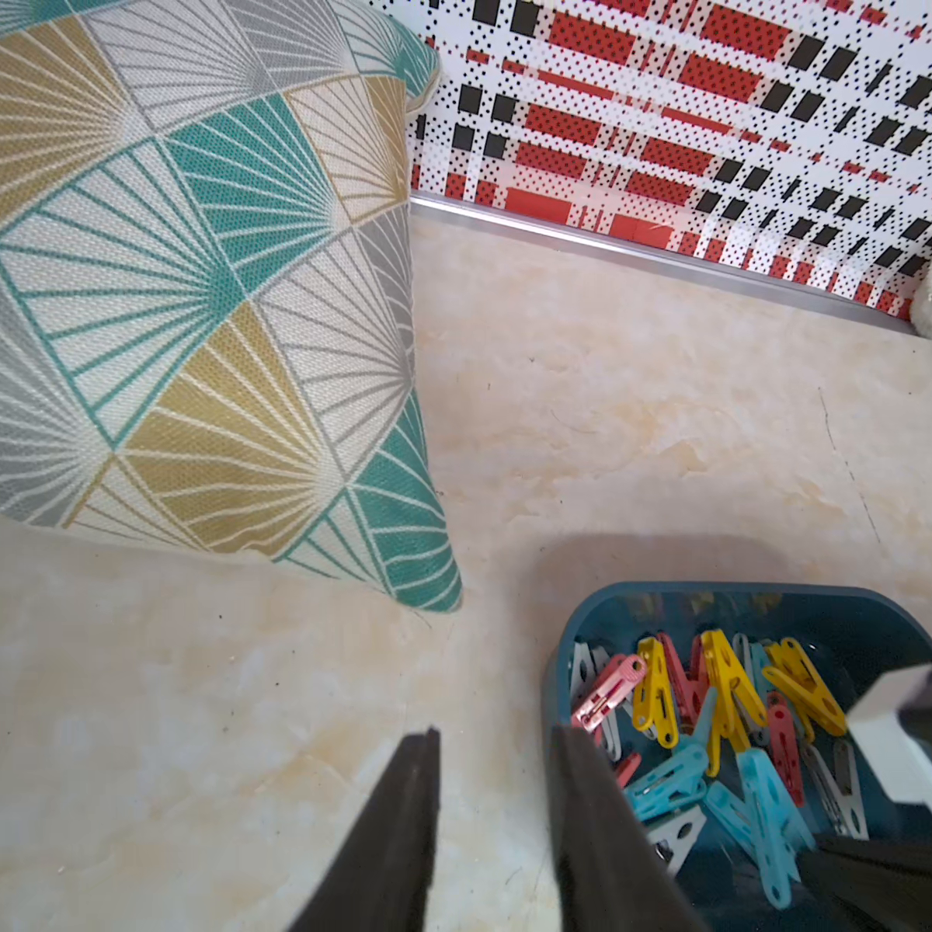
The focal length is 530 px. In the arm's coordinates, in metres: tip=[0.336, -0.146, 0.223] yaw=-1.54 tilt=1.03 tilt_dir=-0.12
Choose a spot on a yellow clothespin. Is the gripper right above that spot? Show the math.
Yellow clothespin: at (791, 674)
Spot straight below the gripper: (391, 781)
Error right in the image ≈ 0.249 m
Error up in the image ≈ 0.057 m
Image right, in the arm's axes = (cos(yaw), sin(yaw)) = (cos(-1.54), sin(-1.54)) = (0.031, -1.000)
Image up, in the arm's axes = (-sin(yaw), cos(yaw)) = (1.000, 0.031)
Move = error right × image right + error up × image up = 0.249 × (0.031, -1.000) + 0.057 × (1.000, 0.031) = (0.065, -0.247) m
Target = tip + move = (0.336, -0.146) + (0.065, -0.247) = (0.401, -0.393) m
Distance to move = √(0.065² + (-0.247)²) = 0.255 m
Lined up (within 0.02 m)? 0.255 ≥ 0.02, so no
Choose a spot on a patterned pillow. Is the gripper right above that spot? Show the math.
Patterned pillow: at (77, 257)
Spot straight below the gripper: (391, 781)
Error right in the image ≈ -0.137 m
Error up in the image ≈ 0.145 m
Image right, in the arm's axes = (cos(yaw), sin(yaw)) = (cos(-1.54), sin(-1.54)) = (0.031, -1.000)
Image up, in the arm's axes = (-sin(yaw), cos(yaw)) = (1.000, 0.031)
Move = error right × image right + error up × image up = -0.137 × (0.031, -1.000) + 0.145 × (1.000, 0.031) = (0.141, 0.141) m
Target = tip + move = (0.336, -0.146) + (0.141, 0.141) = (0.477, -0.005) m
Distance to move = √(0.141² + 0.141²) = 0.199 m
Lined up (within 0.02 m)? 0.199 ≥ 0.02, so no
